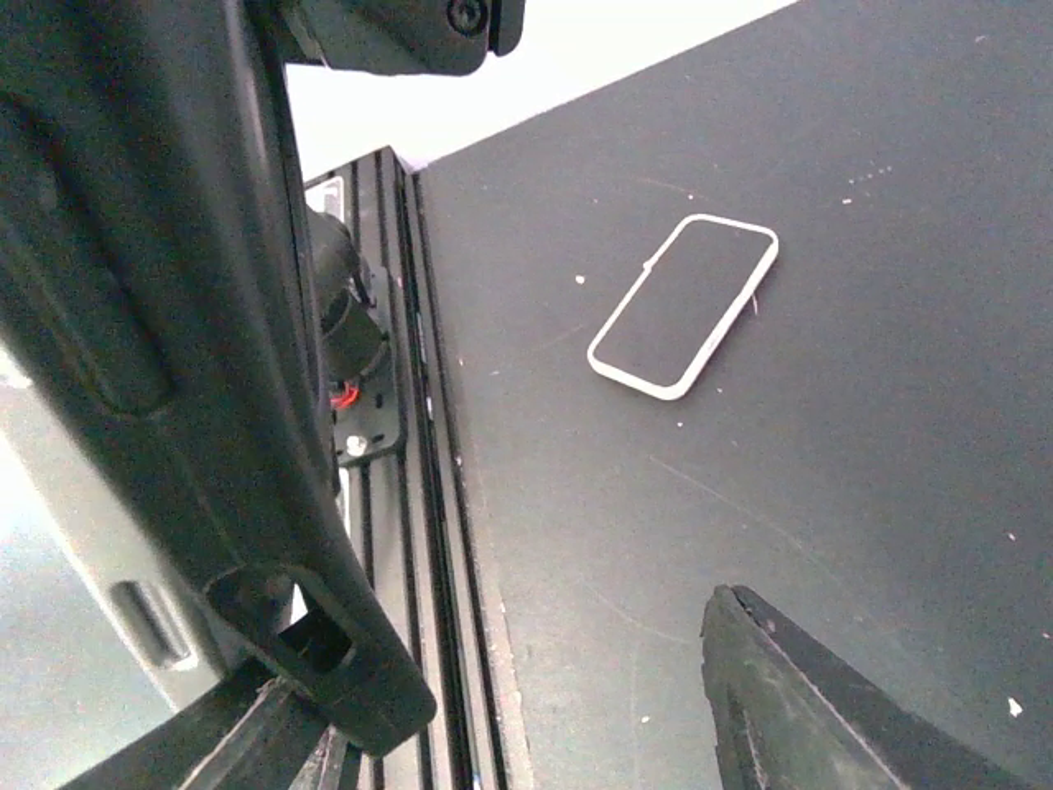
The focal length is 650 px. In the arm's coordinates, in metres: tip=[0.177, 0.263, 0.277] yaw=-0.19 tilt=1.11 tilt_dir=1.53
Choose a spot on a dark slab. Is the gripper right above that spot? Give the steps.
Dark slab: pixel (853, 469)
Going straight down, the gripper lands at: (706, 788)
Error right in the image ≈ 0.104 m
Error up in the image ≈ 0.150 m
Image right, in the arm's axes = (cos(yaw), sin(yaw)) = (cos(-0.19), sin(-0.19)) = (0.982, -0.189)
Image up, in the arm's axes = (-sin(yaw), cos(yaw)) = (0.189, 0.982)
Move = error right * image right + error up * image up = 0.104 * (0.982, -0.189) + 0.150 * (0.189, 0.982) = (0.130, 0.128) m
Goal = tip + move = (0.177, 0.263) + (0.130, 0.128) = (0.307, 0.391) m
Distance to move = sqrt(0.130^2 + 0.128^2) = 0.182 m
Lined up (within 0.02 m)? 0.182 >= 0.02, so no
